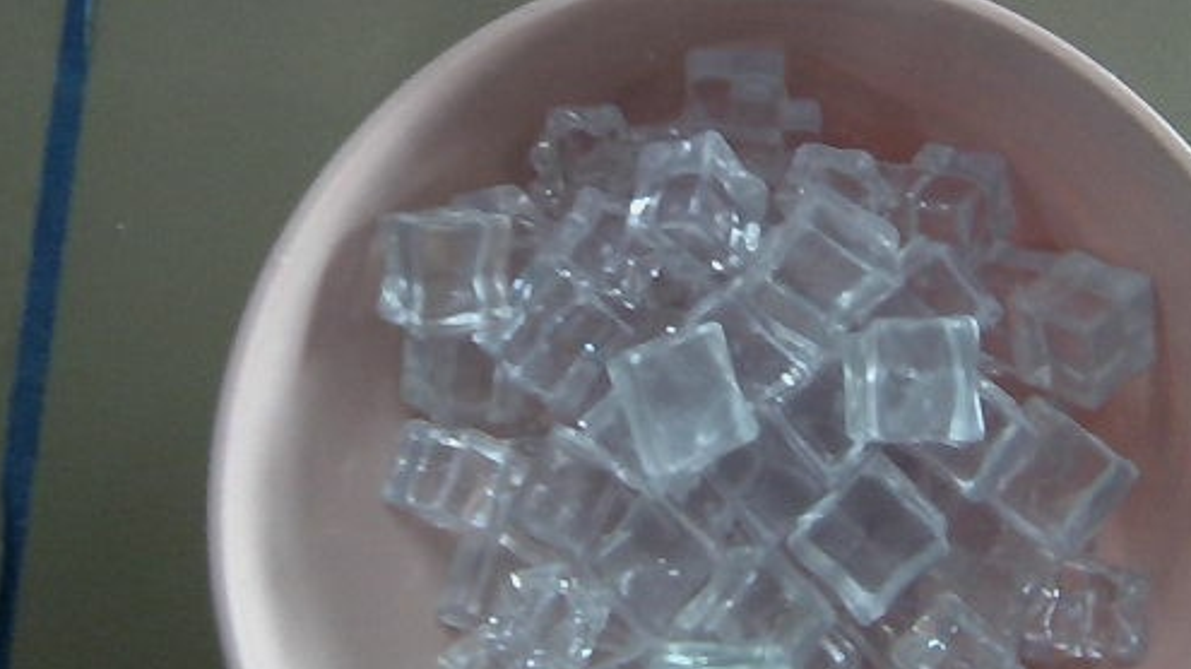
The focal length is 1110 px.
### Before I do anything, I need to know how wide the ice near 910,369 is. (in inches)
I'd put it at 1.0 inches.

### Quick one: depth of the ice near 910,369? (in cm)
Roughly 21.3 centimetres from the viewpoint.

